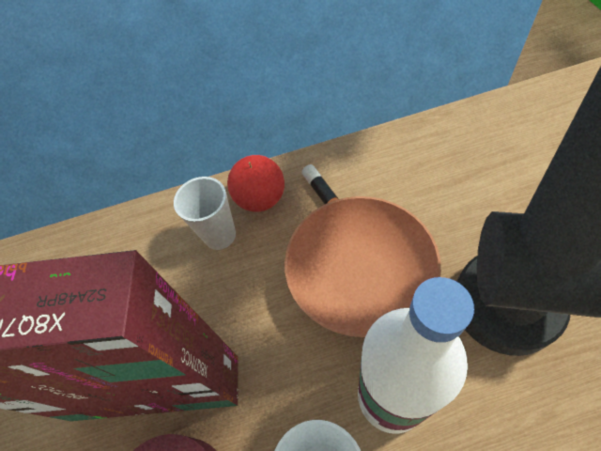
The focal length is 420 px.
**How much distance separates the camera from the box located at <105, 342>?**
About 245 millimeters from the camera.

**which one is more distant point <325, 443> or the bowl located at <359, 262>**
The bowl located at <359, 262> is more distant.

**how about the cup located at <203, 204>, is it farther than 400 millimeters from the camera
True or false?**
true

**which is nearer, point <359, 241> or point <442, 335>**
I'd say point <442, 335>.

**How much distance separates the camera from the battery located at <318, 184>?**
Depth: 606 millimeters.

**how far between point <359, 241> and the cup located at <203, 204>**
Estimated: 216 millimeters.

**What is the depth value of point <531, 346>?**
Roughly 455 millimeters.

